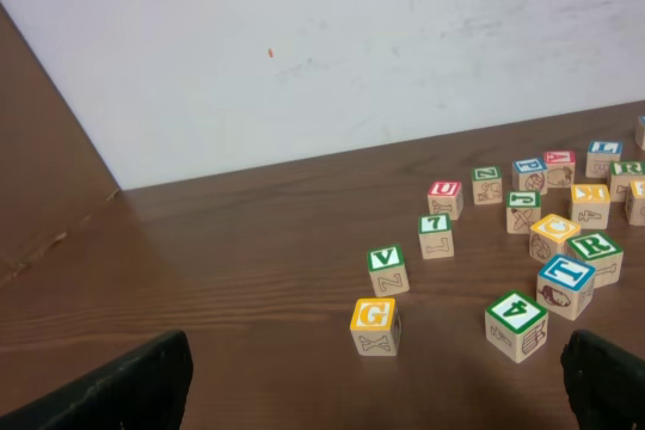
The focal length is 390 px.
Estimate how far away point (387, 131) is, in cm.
60.7
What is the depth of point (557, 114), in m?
0.579
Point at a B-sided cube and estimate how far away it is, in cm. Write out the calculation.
Pixel: (515, 315)
Opposite edges: (490, 305), (543, 345)
Apparent span = √((543 - 490)² + (345 - 305)²) = 66 px
True span ≈ 4.4 cm
Depth = focal length · true span / apparent span = 390 · 4.4 / 66 = 26.0 cm
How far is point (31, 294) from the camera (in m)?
0.467
